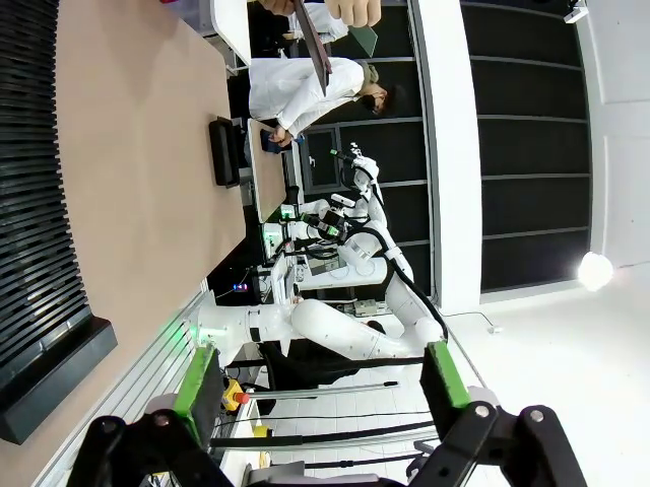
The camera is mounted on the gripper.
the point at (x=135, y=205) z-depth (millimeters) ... 498
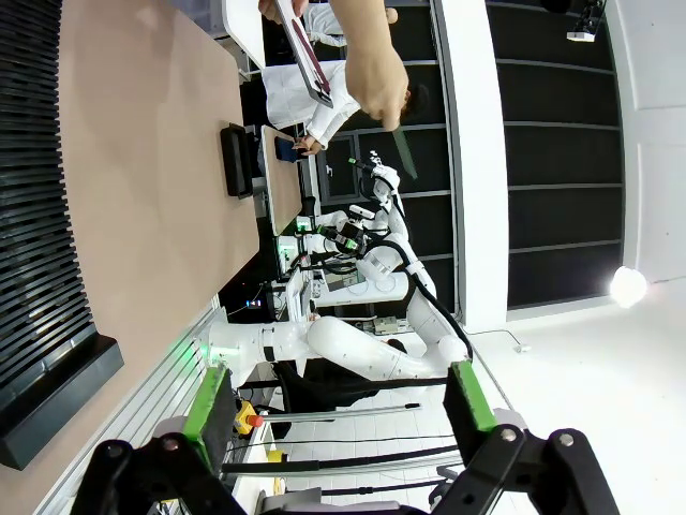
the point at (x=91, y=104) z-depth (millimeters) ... 368
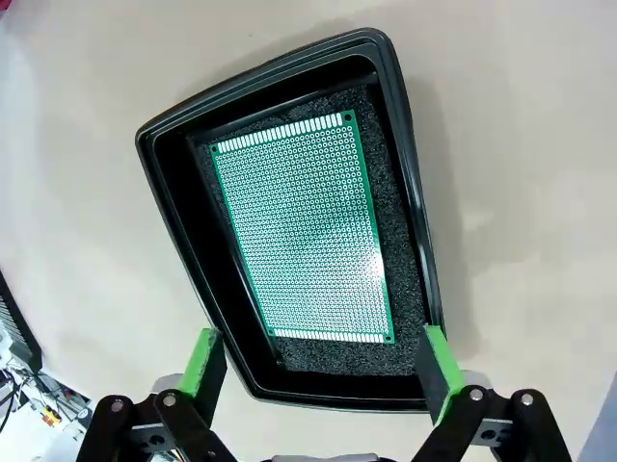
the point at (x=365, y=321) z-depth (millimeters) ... 182
